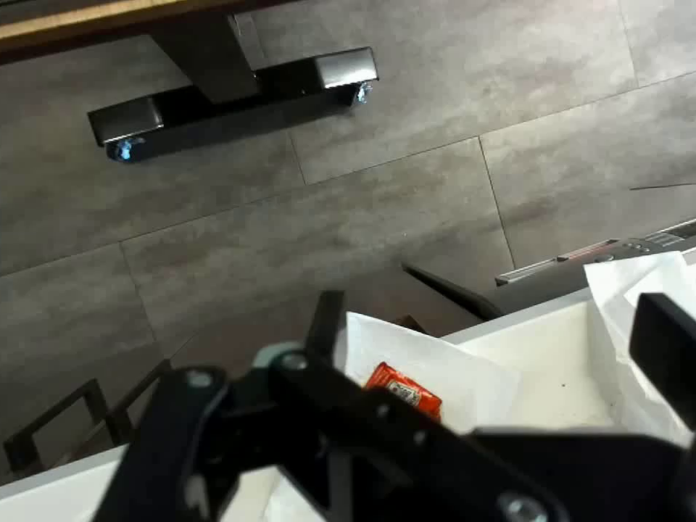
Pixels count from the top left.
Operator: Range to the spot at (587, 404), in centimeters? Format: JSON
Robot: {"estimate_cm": 49.8}
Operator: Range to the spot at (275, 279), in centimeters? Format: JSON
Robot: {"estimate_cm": 126.9}
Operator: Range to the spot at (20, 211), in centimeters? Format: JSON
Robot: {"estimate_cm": 121.2}
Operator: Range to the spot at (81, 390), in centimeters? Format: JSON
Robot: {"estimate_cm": 73.4}
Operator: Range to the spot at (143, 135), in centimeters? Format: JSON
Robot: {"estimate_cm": 113.4}
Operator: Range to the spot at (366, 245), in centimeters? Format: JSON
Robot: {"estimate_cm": 128.0}
